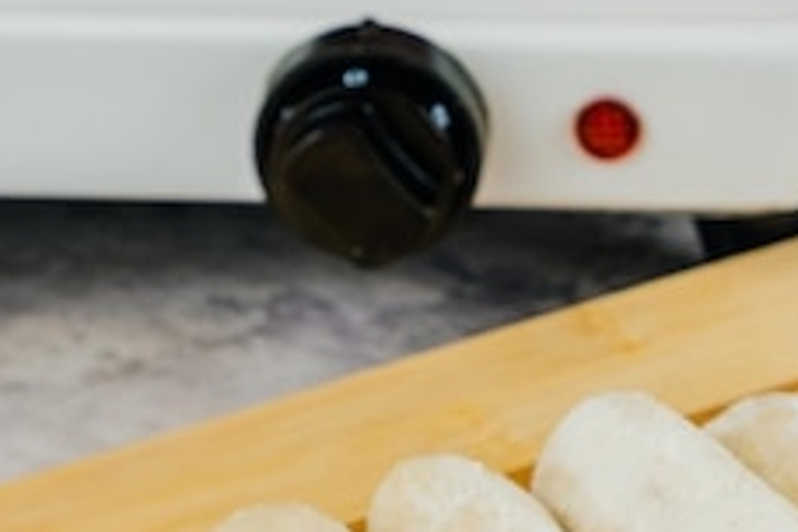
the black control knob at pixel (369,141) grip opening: 4.1 cm.
